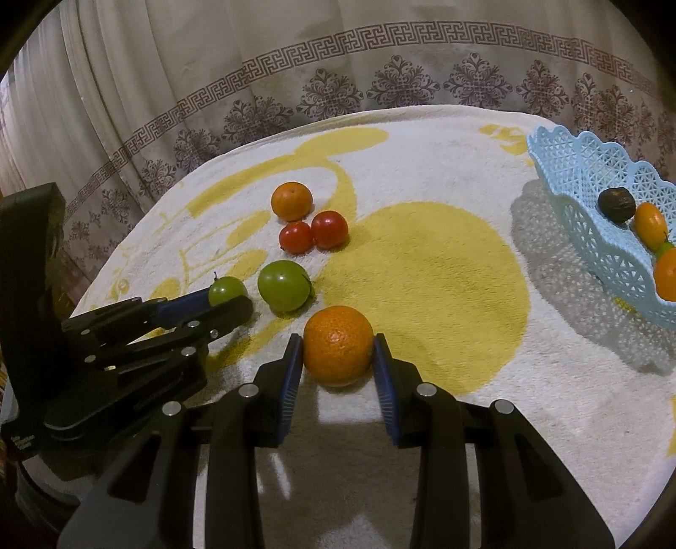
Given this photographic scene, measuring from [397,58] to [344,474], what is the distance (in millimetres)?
574

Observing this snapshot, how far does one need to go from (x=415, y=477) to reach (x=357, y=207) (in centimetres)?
21.1

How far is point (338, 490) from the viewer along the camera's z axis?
93mm

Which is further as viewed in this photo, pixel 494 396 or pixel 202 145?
pixel 202 145

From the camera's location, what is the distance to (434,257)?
6.55 inches

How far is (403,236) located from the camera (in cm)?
18.9

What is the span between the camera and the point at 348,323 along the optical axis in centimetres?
11.1

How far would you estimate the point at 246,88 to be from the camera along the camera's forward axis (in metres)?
0.438

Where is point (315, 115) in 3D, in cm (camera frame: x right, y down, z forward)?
(-4.1, -34.6, 47.6)

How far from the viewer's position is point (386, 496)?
85 mm

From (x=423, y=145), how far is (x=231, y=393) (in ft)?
1.051

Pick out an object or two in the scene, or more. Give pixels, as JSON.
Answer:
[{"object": "dark round fruit", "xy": [617, 205]}, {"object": "blue lace basket", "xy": [592, 199]}]

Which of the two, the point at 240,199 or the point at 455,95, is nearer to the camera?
the point at 240,199

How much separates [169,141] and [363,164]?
0.550 m

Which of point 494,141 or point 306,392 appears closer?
point 306,392

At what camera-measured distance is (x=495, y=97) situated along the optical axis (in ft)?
1.175

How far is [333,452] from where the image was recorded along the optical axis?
107 millimetres

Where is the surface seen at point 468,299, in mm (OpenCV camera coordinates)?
(78, 13, 138)
